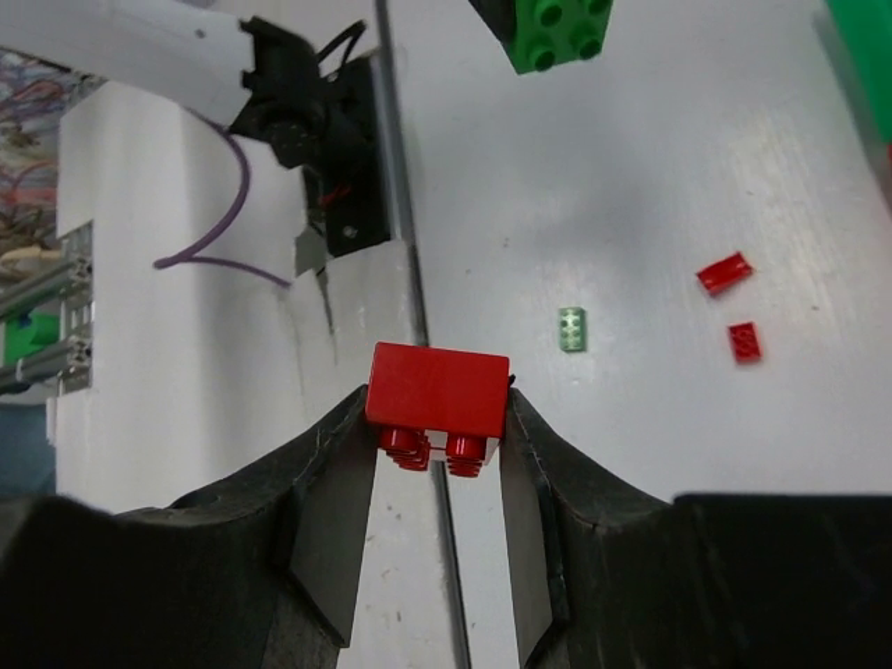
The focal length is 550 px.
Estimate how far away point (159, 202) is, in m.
0.697
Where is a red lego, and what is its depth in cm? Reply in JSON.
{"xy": [423, 389], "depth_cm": 12.6}
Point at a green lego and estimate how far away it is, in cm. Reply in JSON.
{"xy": [559, 31], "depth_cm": 18.4}
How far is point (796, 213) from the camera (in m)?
0.354
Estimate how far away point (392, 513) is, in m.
0.463
